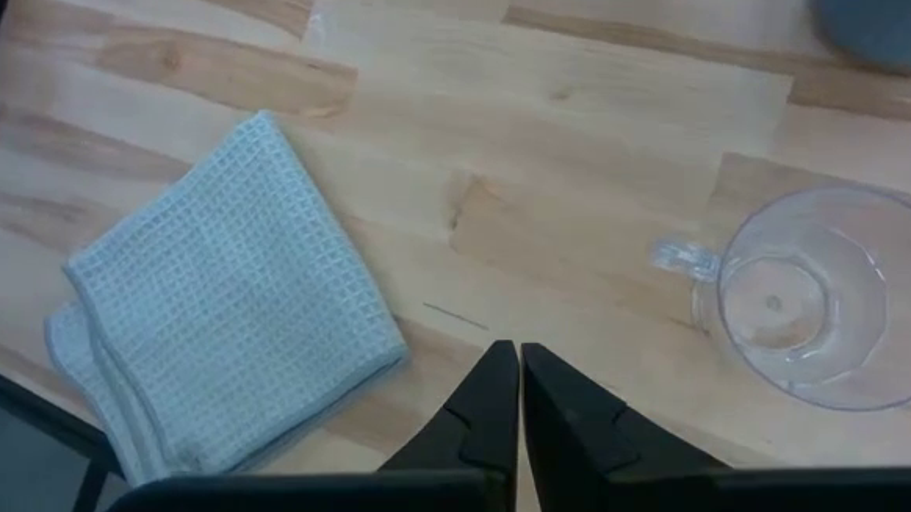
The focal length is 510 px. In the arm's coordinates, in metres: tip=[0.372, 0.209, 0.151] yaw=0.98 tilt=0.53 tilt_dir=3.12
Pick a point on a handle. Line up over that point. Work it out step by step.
Handle: at (687, 259)
Spot straight below the gripper: (594, 334)
Error right in the picture: about 0.045 m
Error up in the picture: about 0.036 m
Picture right, in the arm's axes = (cos(yaw), sin(yaw)) = (cos(0.98), sin(0.98)) = (0.557, 0.830)
Picture up, in the arm's axes = (-sin(yaw), cos(yaw)) = (-0.830, 0.557)
Move = error right * picture right + error up * picture up = 0.045 * (0.557, 0.830) + 0.036 * (-0.830, 0.557) = (-0.005, 0.057) m
Target = tip + move = (0.372, 0.209) + (-0.005, 0.057) = (0.367, 0.266) m
Distance to move = sqrt((-0.005)^2 + 0.057^2) = 0.057 m
Already lined up (within 0.02 m)? 0.057 >= 0.02, so no
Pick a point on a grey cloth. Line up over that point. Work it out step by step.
Grey cloth: at (224, 332)
Spot straight below the gripper: (594, 334)
Error right in the picture: about -0.213 m
Error up in the picture: about -0.002 m
Picture right, in the arm's axes = (cos(yaw), sin(yaw)) = (cos(0.98), sin(0.98)) = (0.557, 0.830)
Picture up, in the arm's axes = (-sin(yaw), cos(yaw)) = (-0.830, 0.557)
Move = error right * picture right + error up * picture up = -0.213 * (0.557, 0.830) + (-0.002) * (-0.830, 0.557) = (-0.117, -0.178) m
Target = tip + move = (0.372, 0.209) + (-0.117, -0.178) = (0.255, 0.031) m
Distance to move = sqrt((-0.117)^2 + (-0.178)^2) = 0.213 m
Already lined up (within 0.02 m)? 0.213 >= 0.02, so no
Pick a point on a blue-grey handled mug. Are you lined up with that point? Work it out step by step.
Blue-grey handled mug: at (902, 32)
Spot straight below the gripper: (594, 334)
Error right in the picture: about 0.141 m
Error up in the picture: about 0.140 m
Picture right, in the arm's axes = (cos(yaw), sin(yaw)) = (cos(0.98), sin(0.98)) = (0.557, 0.830)
Picture up, in the arm's axes = (-sin(yaw), cos(yaw)) = (-0.830, 0.557)
Move = error right * picture right + error up * picture up = 0.141 * (0.557, 0.830) + 0.140 * (-0.830, 0.557) = (-0.038, 0.195) m
Target = tip + move = (0.372, 0.209) + (-0.038, 0.195) = (0.334, 0.404) m
Distance to move = sqrt((-0.038)^2 + 0.195^2) = 0.199 m
Lined up (within 0.02 m)? 0.199 >= 0.02, so no
